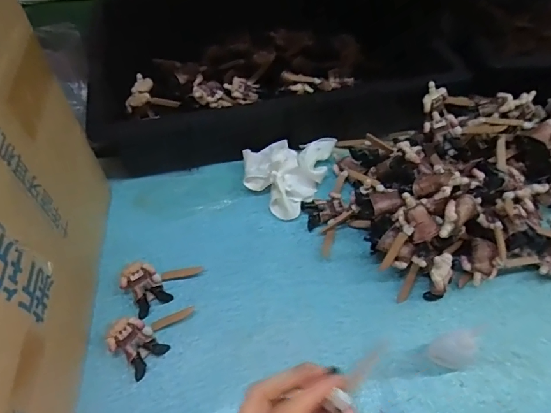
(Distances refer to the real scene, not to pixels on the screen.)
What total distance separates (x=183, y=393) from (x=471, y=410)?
0.258m

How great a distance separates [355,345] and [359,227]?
0.438 feet

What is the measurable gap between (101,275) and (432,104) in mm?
416

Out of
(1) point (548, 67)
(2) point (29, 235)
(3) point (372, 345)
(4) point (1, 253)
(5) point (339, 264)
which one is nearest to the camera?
(4) point (1, 253)

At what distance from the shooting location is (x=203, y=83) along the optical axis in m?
0.558

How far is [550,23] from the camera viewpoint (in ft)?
2.136

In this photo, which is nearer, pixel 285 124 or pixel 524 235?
pixel 524 235

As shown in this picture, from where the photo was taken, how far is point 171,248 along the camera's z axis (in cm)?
45.1

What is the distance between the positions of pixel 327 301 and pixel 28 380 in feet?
0.863

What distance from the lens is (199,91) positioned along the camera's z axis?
541mm

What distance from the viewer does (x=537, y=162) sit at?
45.9cm

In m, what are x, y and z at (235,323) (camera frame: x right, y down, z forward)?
(-0.040, 0.116, 0.404)

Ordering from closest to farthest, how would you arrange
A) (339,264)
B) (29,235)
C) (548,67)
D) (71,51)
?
(29,235), (339,264), (548,67), (71,51)

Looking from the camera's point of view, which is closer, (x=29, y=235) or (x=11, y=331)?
(x=11, y=331)

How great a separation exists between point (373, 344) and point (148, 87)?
16.35 inches

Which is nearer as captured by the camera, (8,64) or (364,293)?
(8,64)

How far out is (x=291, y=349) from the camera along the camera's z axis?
39.2 centimetres

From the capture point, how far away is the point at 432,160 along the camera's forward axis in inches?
17.00

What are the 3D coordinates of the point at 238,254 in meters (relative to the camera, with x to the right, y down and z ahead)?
(-0.040, 0.053, 0.449)

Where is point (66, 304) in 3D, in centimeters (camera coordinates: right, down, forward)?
(-17.8, 8.4, 34.7)

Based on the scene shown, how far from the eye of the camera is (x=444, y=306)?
0.418 meters

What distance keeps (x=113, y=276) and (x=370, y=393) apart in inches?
11.02

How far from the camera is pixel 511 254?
1.479 feet
